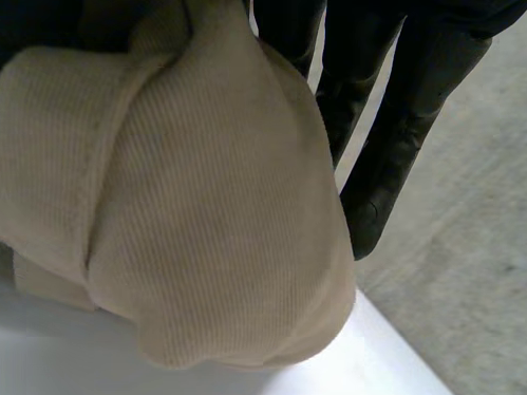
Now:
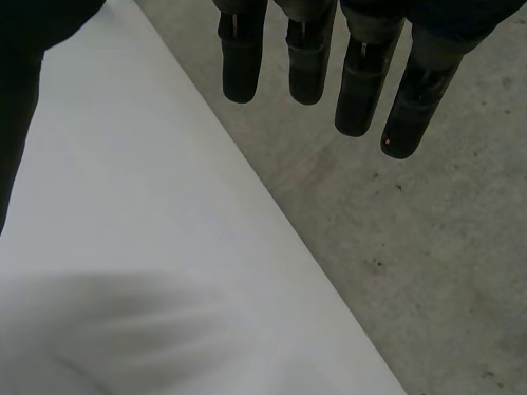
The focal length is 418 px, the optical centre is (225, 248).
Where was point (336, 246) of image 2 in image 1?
[468, 362]
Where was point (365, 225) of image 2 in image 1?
[508, 333]
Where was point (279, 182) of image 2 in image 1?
[377, 282]
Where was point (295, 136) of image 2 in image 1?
[391, 227]
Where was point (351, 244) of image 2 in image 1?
[490, 359]
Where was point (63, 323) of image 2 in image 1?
out of view
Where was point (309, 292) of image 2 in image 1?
out of view
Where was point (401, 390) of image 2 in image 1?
out of view
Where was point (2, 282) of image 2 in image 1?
out of view
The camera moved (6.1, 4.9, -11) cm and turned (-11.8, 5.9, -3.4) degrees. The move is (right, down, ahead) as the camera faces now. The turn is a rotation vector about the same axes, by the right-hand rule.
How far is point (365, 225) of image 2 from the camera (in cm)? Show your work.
Same point in image 1: (508, 333)
Lens distortion: small
Corrected for the turn = (508, 333) rotated by (11.8, -5.9, 3.4) degrees = (441, 257)
Parallax in x = 441 - 365 = 76 px
Pixels from centre = 441 - 225 = 216 px
Depth = (focal length * move right - pixels from centre * move ahead) / parallax = (418 * 6.1 - 216 * (-11)) / 76 = (2549.8 - (-2376)) / 76 = 4925.8 / 76 = 64.8 cm
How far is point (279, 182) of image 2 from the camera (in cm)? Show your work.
Same point in image 1: (377, 282)
Lens distortion: small
Corrected for the turn = (377, 282) rotated by (11.8, -5.9, 3.4) degrees = (330, 203)
Parallax in x = 330 - 279 = 51 px
Pixels from centre = 330 - 225 = 105 px
Depth = (focal length * move right - pixels from centre * move ahead) / parallax = (418 * 6.1 - 105 * (-11)) / 51 = (2549.8 - (-1155)) / 51 = 3704.8 / 51 = 72.6 cm
